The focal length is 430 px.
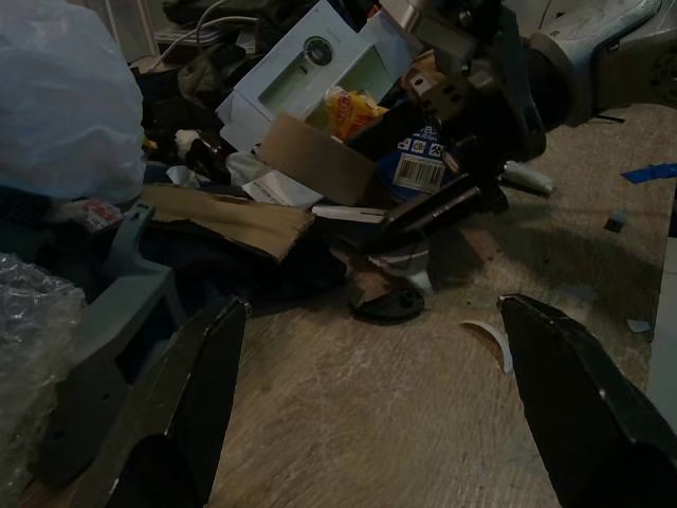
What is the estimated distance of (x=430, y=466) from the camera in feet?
0.62

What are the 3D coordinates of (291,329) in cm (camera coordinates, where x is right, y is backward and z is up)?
(-3.2, -24.8, -4.5)

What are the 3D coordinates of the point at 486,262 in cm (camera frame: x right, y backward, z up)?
(9.3, -28.9, -0.7)

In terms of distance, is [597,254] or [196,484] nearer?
[196,484]

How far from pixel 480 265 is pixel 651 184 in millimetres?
190

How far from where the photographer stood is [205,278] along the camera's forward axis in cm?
23.9

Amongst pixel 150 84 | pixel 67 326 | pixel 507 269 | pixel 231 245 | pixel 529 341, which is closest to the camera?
pixel 529 341

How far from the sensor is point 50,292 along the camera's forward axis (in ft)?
0.47

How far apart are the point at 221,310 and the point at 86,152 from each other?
0.598ft

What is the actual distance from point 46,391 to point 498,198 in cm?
22.8

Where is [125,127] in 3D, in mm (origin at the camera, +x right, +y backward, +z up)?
(-121, -233, 68)

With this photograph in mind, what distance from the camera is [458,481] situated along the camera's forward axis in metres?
0.18

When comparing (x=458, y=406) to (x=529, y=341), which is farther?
(x=458, y=406)

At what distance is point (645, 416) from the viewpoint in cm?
6.7

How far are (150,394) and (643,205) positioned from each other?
38.0 cm

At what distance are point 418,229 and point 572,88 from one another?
0.377ft

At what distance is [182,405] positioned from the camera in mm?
69

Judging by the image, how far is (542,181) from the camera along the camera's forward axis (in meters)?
0.35

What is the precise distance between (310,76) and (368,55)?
0.07 m

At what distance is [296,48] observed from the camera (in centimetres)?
35.7

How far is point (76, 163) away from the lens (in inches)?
8.82

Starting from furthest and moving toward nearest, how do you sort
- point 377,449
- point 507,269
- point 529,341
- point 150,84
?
point 150,84
point 507,269
point 377,449
point 529,341

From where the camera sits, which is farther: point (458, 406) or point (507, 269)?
point (507, 269)
